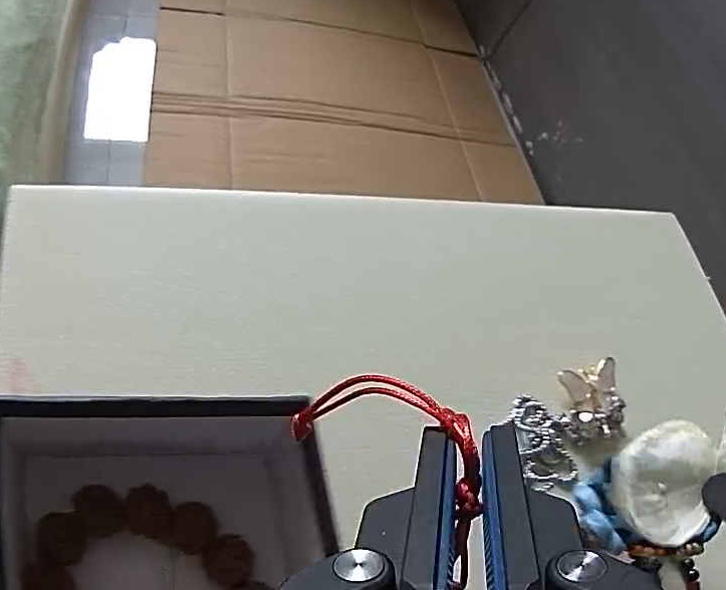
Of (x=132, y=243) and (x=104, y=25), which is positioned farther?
(x=104, y=25)

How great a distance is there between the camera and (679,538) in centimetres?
24.4

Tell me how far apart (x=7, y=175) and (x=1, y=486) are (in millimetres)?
183

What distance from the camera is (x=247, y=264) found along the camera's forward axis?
0.28 m

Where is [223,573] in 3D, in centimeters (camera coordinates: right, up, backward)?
(-5.3, -9.9, -20.3)

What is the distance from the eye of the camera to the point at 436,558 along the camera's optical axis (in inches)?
3.30

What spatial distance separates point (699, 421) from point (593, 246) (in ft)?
0.43

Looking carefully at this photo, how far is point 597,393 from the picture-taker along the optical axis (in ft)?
1.03

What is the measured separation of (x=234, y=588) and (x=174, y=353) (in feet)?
0.32

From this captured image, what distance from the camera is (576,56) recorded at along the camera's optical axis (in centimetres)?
100.1

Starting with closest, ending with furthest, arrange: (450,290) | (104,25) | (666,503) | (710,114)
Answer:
(666,503)
(450,290)
(710,114)
(104,25)

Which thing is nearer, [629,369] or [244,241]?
[244,241]

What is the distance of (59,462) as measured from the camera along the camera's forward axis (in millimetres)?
183

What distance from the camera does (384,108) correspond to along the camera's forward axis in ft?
3.52

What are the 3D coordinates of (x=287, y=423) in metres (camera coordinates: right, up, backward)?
(-0.026, -0.043, -0.205)

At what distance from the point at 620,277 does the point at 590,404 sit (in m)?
0.10

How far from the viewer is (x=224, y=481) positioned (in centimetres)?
22.1

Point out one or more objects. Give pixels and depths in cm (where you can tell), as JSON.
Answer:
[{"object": "butterfly charm", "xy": [587, 382], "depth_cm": 31.4}, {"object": "red cord bracelet", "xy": [397, 390]}]
